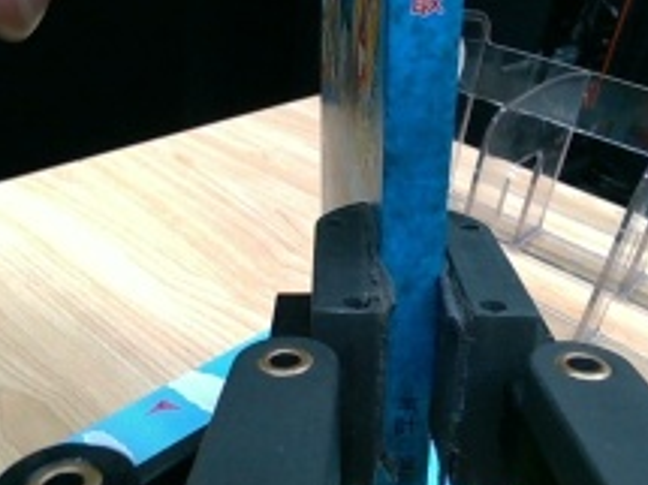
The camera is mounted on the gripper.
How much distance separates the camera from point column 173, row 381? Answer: 32.6 centimetres
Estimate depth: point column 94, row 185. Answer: 49.1 centimetres
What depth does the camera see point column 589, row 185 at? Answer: 207.0 centimetres
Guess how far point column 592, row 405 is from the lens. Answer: 6.5 centimetres
